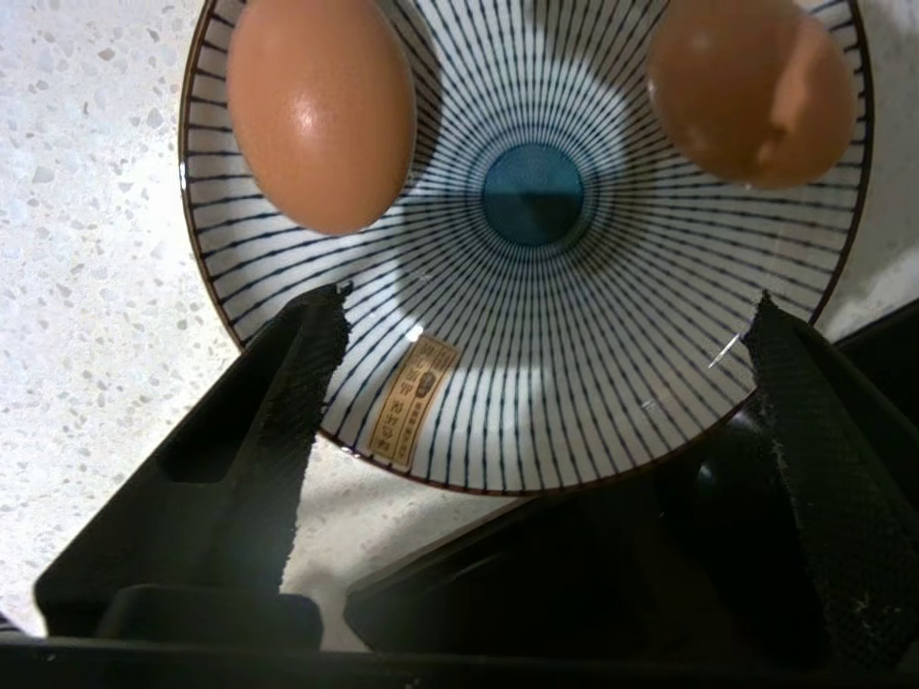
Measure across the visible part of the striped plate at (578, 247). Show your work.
Real span ≈ 18.0 cm
Endpoints: (197, 247), (847, 247)
Span in pixels = 847 − 197 = 650 px
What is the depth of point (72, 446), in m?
0.20
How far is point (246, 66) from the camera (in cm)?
13.3
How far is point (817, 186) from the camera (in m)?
0.18
